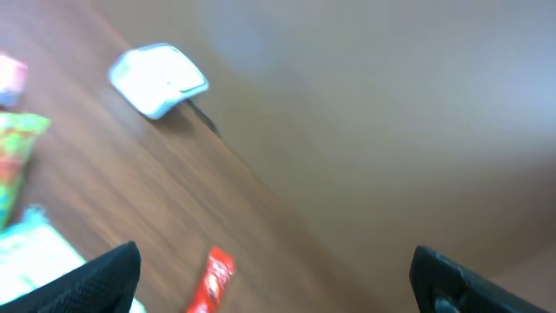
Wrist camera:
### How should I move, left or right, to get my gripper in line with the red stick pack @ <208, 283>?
left

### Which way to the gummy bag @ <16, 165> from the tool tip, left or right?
left

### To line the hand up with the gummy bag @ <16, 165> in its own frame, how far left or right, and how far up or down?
left by 0.202 m; down by 0.026 m

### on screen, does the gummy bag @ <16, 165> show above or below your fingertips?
above

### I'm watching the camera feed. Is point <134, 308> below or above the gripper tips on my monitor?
below

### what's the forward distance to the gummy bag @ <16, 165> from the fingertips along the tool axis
approximately 0.121 m

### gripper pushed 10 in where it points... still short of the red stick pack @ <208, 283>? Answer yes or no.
no

